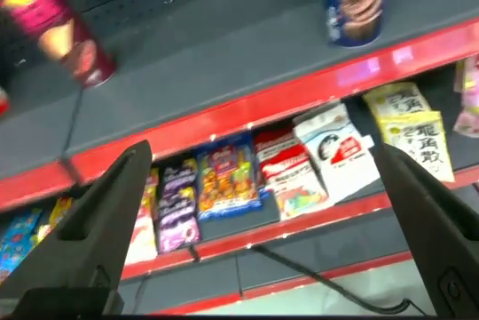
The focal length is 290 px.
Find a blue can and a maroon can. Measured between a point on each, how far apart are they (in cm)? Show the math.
Blue can: pixel (353, 14), depth ≈ 30.7 cm
Maroon can: pixel (45, 18), depth ≈ 37.7 cm
Gap across the image ≈ 37.7 cm
Depth gap = 37.7 − 30.7 = 7.0 cm
Distance = √(gap across the image² + depth gap²) = √(37.7² + 7.0²) = 38.3 cm
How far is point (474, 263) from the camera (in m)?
0.073
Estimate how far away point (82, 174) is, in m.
0.402
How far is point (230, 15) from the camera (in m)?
0.462
